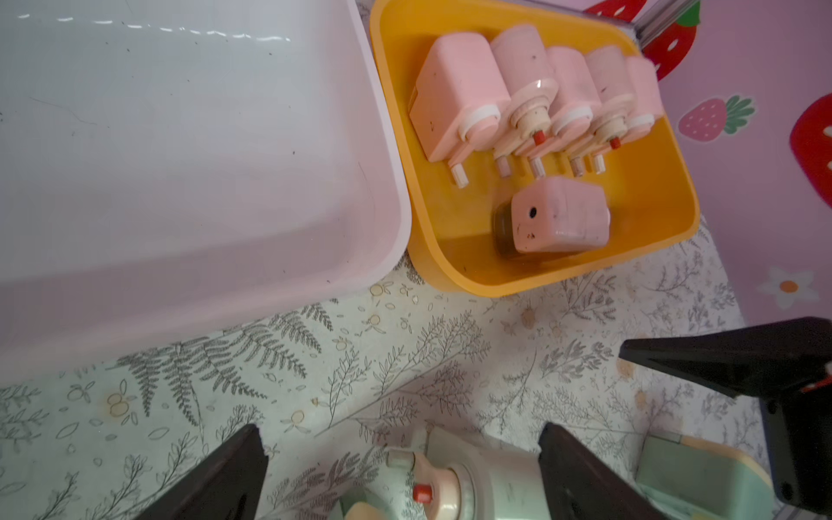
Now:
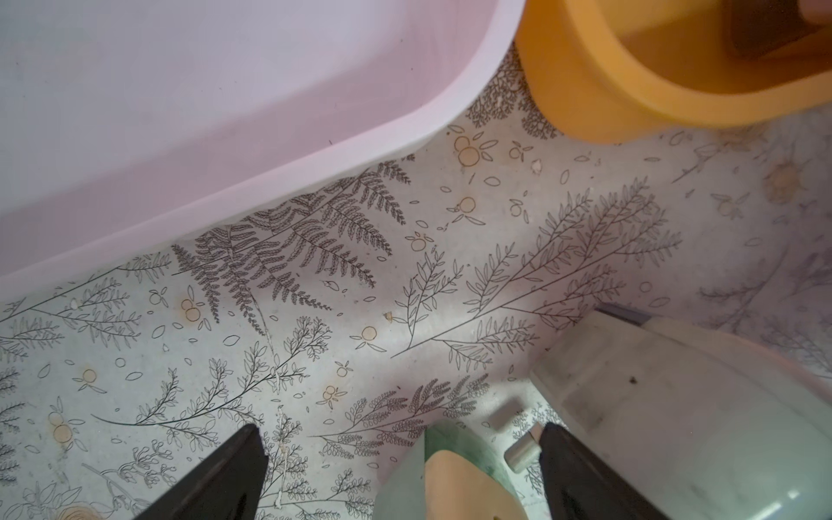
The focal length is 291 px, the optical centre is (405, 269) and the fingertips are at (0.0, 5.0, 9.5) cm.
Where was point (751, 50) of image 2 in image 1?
[505, 255]
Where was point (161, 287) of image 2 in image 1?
[87, 381]
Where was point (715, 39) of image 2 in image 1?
[490, 247]
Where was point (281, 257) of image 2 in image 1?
[228, 353]
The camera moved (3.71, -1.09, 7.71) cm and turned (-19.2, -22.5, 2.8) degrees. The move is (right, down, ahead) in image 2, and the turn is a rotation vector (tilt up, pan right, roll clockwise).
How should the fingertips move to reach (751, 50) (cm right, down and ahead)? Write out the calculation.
In image 1: (505, 255)
Lens distortion: small
Corrected for the turn = (505, 255) rotated by (19.2, 22.5, -2.8) degrees = (678, 120)
Disparity in x = 678 - 751 = -73 px
Pixels from centre = 678 - 405 = 273 px
Depth = (focal length * move right - pixels from centre * move ahead) / disparity = (291 * 3.71 - 273 * 7.71) / (-73) = (1079.61 - 2104.83) / (-73) = -1025.22 / (-73) = 14.0 cm
Right of the camera: about 16.6 cm
Down from the camera: about -9.9 cm
Offset = (right, down, depth) - fingertips = (16.6, -9.9, 14.0) - (0.0, 5.0, 9.5) = (16.6, -14.9, 4.5) cm
Is that point where the fingertips would close? no
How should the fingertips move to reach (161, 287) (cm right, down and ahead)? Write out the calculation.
In image 1: (87, 381)
Lens distortion: small
Corrected for the turn = (87, 381) rotated by (19.2, 22.5, -2.8) degrees = (281, 272)
Disparity in x = 281 - 161 = 120 px
Pixels from centre = 281 - 405 = -124 px
Depth = (focal length * move right - pixels from centre * move ahead) / disparity = (291 * 3.71 - (-124) * 7.71) / 120 = (1079.61 - (-956.04)) / 120 = 2035.65 / 120 = 17.0 cm
Right of the camera = (x - centre x) * depth / focal length = (161 - 405) * 17.0 / 291 = -14.3 cm
Down from the camera = (y - centre y) * depth / focal length = (287 - 269) * 17.0 / 291 = 1.1 cm
Offset = (right, down, depth) - fingertips = (-14.3, 1.1, 17.0) - (0.0, 5.0, 9.5) = (-14.3, -3.9, 7.5) cm
Is that point where the fingertips would close? no
